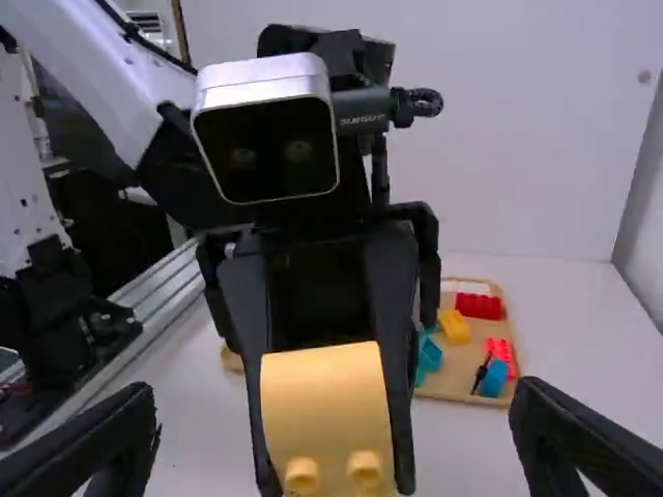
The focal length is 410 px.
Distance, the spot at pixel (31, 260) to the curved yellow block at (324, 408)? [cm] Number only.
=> 39.6
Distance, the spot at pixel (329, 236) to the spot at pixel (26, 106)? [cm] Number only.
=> 35.2
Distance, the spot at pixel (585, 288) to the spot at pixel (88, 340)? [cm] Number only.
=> 72.3
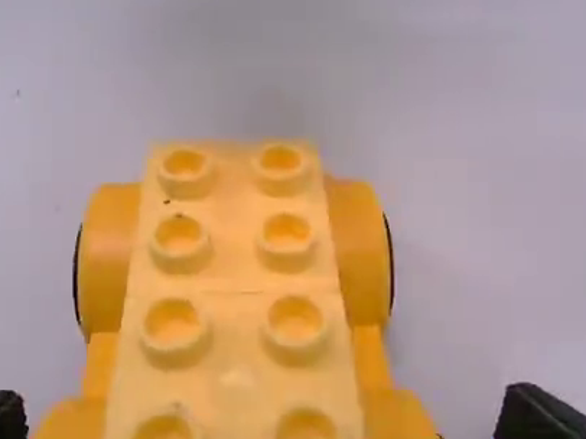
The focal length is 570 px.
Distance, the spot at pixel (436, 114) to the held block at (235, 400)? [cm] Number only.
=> 13.8
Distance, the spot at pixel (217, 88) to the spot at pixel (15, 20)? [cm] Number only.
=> 9.6
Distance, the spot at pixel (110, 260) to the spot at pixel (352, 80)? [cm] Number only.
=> 12.5
